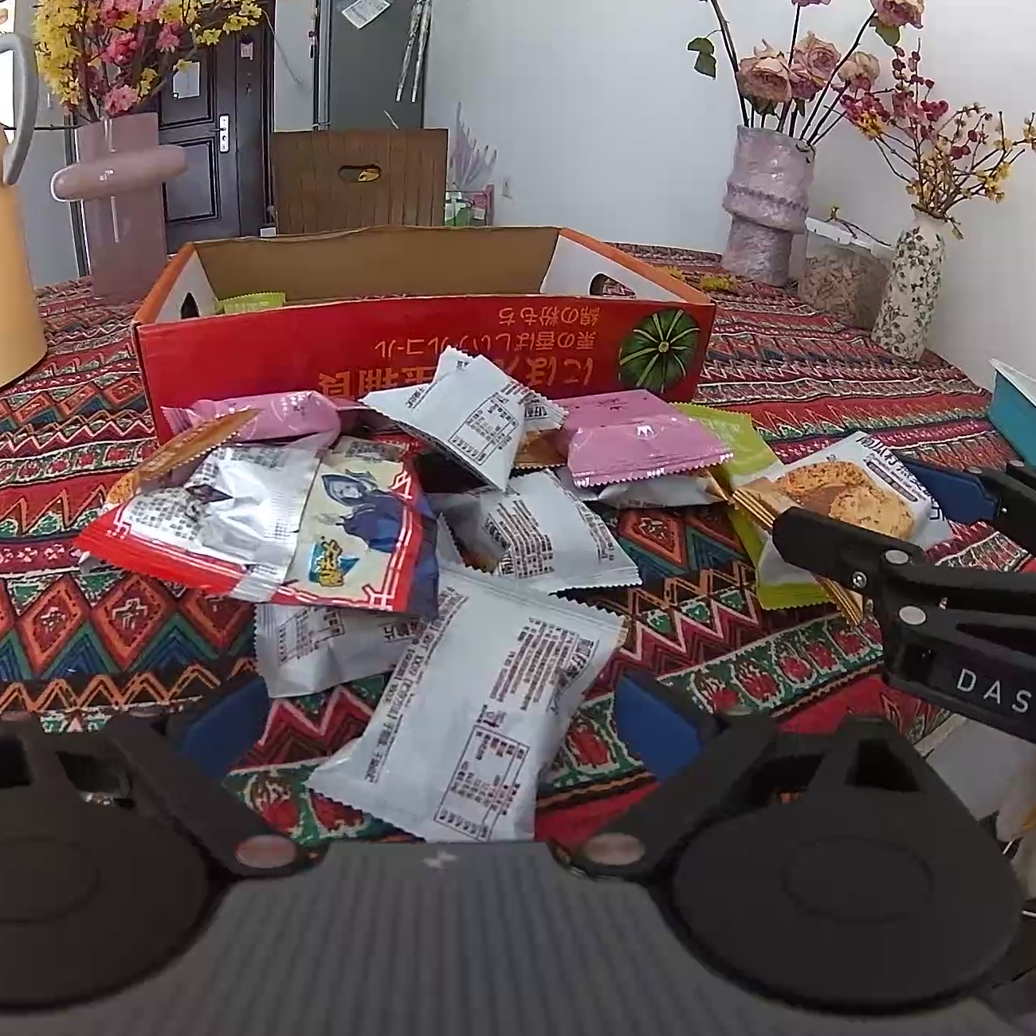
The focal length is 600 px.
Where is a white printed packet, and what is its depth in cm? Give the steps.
Pixel: (475, 718)
Endpoints: (392, 673), (559, 747)
Size in the image = √((559 - 392)² + (747 - 673)²) = 183 px
True size ≈ 4.8 cm
Depth = focal length · true size / size in the image = 600 · 4.8 / 183 = 15.7 cm
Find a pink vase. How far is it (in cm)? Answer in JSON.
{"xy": [120, 200], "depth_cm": 46.2}
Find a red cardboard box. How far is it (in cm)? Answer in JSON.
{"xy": [419, 351], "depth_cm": 28.7}
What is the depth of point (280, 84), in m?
3.47
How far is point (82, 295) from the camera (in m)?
0.56
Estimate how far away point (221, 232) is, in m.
4.03
